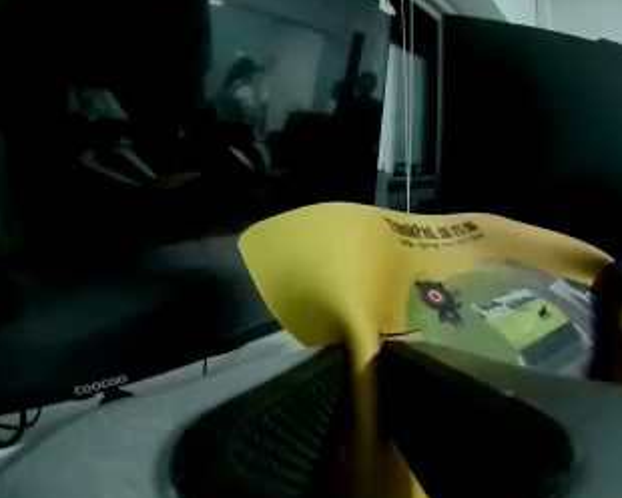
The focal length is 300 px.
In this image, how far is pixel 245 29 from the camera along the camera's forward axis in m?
0.192

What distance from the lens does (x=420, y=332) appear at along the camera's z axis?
141 mm

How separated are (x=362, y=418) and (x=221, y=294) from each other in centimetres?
18.3

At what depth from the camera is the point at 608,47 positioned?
202mm

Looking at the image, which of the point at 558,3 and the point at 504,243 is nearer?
the point at 504,243

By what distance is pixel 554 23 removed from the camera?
1.508 meters

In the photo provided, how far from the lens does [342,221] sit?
151 mm

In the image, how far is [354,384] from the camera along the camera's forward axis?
10.7 centimetres

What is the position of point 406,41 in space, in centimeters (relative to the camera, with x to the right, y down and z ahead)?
(43.8, -98.1, 117.6)

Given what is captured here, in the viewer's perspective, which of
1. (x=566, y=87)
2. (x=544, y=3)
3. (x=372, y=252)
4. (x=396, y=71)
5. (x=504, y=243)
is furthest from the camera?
(x=544, y=3)

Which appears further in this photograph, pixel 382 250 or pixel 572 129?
pixel 572 129

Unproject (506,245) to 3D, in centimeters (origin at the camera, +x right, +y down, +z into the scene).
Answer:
(13.9, 0.1, 19.1)

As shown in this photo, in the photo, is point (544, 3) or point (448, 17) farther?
point (544, 3)

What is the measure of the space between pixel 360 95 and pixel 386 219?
0.598 ft

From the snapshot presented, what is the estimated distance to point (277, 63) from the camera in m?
0.218

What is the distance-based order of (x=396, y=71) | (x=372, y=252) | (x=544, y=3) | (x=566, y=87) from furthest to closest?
1. (x=544, y=3)
2. (x=396, y=71)
3. (x=566, y=87)
4. (x=372, y=252)

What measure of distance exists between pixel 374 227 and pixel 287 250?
1.87 inches

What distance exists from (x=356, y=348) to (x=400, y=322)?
39 mm

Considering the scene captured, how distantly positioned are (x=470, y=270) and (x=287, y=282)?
114 millimetres

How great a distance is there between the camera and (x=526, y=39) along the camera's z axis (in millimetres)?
224

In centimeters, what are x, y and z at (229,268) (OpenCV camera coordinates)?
(-6.9, 1.7, 25.8)

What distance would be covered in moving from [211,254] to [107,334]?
10.0 centimetres

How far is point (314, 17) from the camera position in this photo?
0.725 feet
